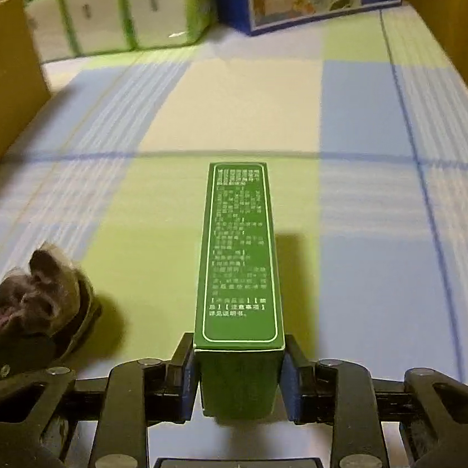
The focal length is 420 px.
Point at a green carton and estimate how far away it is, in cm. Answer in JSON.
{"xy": [237, 340], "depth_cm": 12.1}
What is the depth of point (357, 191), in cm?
27.8
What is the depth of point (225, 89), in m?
0.387
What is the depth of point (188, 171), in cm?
30.9
